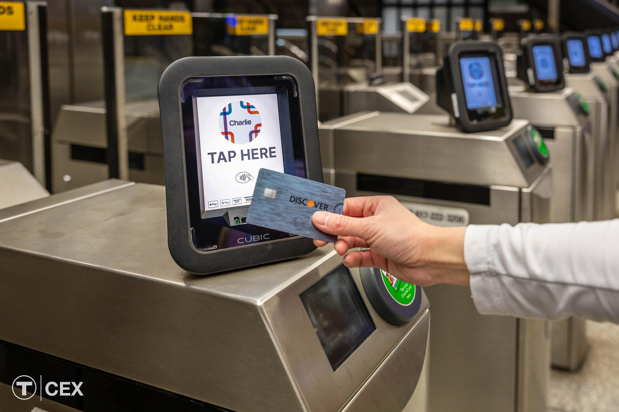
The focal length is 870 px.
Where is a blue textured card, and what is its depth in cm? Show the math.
Position in the image: (292, 203)
Opposite edges: (251, 199), (340, 209)
Span in pixels = √((340 − 251)² + (209 − 199)²) = 90 px
True span ≈ 8.7 cm
Depth = focal length × true span ÷ span in pixels = 870 × 8.7 ÷ 90 = 84.1 cm
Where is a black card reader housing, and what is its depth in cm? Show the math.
Position in the image: (184, 160)
Opposite edges: (214, 271), (246, 57)
Span in pixels = √((246 − 214)² + (271 − 57)²) = 216 px
True span ≈ 21.6 cm
Depth = focal length × true span ÷ span in pixels = 870 × 21.6 ÷ 216 = 87.0 cm
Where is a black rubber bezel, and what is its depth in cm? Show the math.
Position in the image: (179, 163)
Opposite edges: (212, 271), (240, 57)
Span in pixels = √((240 − 212)² + (271 − 57)²) = 216 px
True span ≈ 21.3 cm
Depth = focal length × true span ÷ span in pixels = 870 × 21.3 ÷ 216 = 85.8 cm
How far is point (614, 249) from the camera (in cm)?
80.5
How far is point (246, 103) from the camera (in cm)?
88.8
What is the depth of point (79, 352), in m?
0.893
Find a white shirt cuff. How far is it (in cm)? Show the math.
Position in the image: (483, 269)
Opposite edges: (475, 225), (489, 313)
Span in pixels = √((489 − 475)² + (313 − 225)²) = 89 px
True span ≈ 9.1 cm
Depth = focal length × true span ÷ span in pixels = 870 × 9.1 ÷ 89 = 89.0 cm
